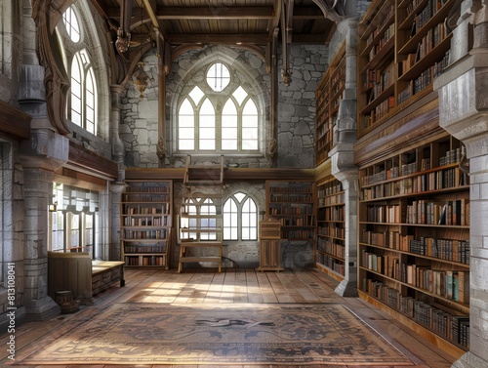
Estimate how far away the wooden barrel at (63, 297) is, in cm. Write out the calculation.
Edge pixels: (55, 297), (73, 297)
Actual size ≈ 24.8 cm
Apparent size = 73 - 55 = 18 px
Focal length ≈ 480 px
Depth = focal length × actual size / apparent size = 480 × 24.8 / 18 = 661.3 cm
